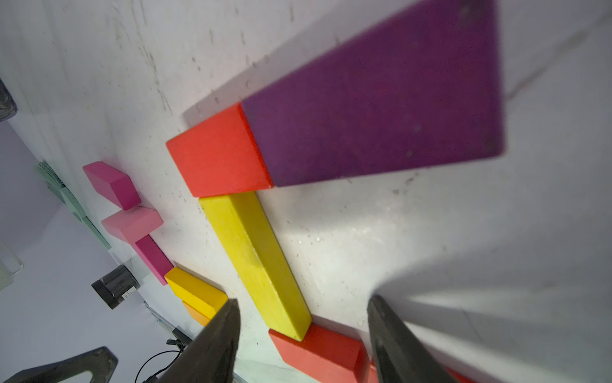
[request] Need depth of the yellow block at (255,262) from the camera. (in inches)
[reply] Approx. 4 in
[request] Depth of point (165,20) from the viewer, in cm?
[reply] Approx. 9 cm
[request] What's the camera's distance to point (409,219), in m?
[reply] Approx. 0.07 m
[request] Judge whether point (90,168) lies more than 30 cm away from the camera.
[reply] No
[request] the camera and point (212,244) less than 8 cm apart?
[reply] No
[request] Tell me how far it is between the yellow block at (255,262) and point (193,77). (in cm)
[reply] Approx. 8 cm
